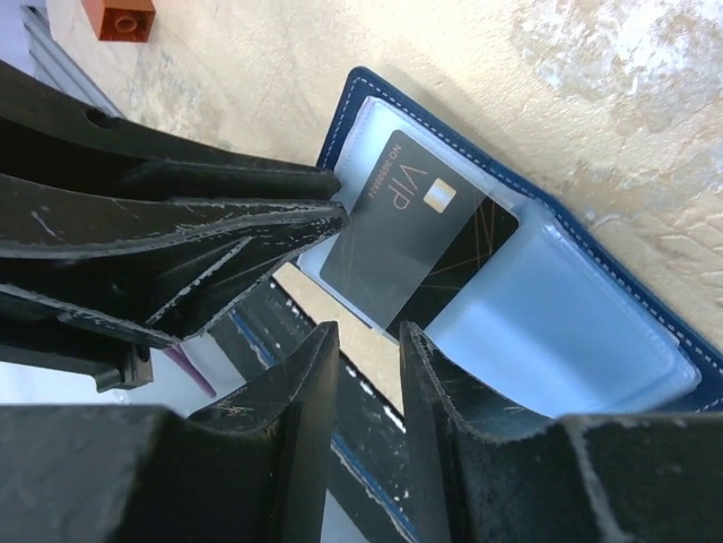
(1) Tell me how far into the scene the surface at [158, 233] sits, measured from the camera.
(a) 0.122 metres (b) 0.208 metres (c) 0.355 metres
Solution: a
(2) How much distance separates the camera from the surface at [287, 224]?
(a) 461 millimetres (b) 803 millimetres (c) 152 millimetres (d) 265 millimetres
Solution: c
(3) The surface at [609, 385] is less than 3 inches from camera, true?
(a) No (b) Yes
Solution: a
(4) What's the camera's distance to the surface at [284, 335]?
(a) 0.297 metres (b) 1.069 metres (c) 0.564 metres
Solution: a
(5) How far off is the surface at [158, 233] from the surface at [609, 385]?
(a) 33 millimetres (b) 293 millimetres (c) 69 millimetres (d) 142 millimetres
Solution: d
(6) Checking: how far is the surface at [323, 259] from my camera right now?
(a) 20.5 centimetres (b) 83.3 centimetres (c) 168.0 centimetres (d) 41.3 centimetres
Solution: a
